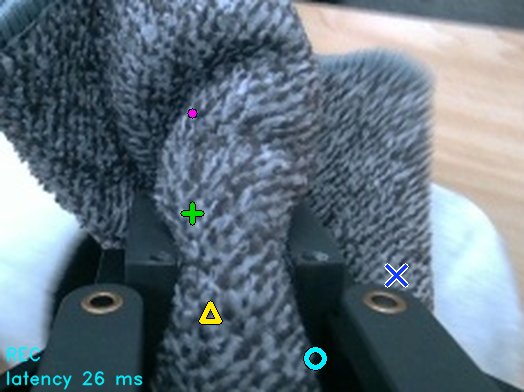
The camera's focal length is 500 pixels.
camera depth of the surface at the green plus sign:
3.0 inches.
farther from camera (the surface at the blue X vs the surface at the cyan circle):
The surface at the blue X.
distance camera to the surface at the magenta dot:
3.2 inches.
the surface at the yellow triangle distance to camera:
2.8 inches.
